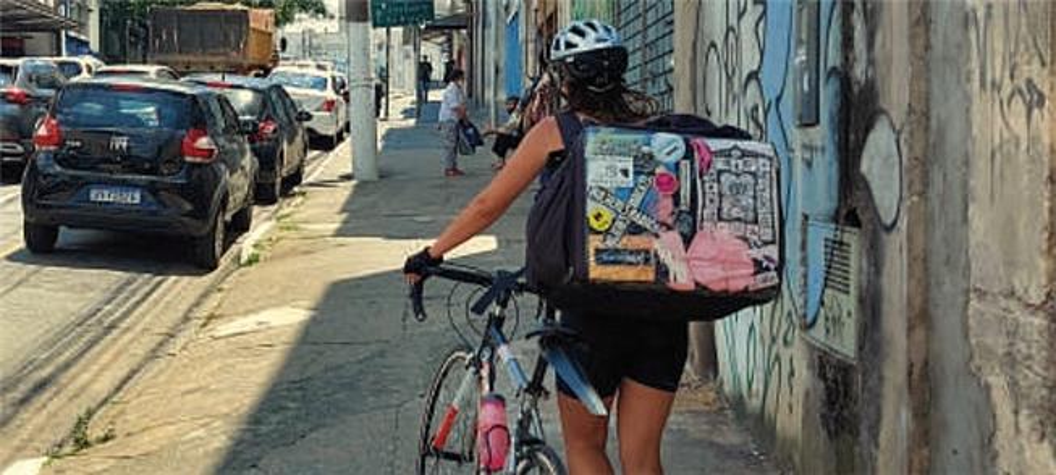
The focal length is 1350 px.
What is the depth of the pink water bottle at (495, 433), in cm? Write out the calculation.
Edges: (493, 393), (493, 472)
Actual size ≈ 23.8 cm
Size in the image = 472 - 393 = 79 px
Distance = focal length × actual size / size in the image = 1350 × 23.8 / 79 = 406.7 cm
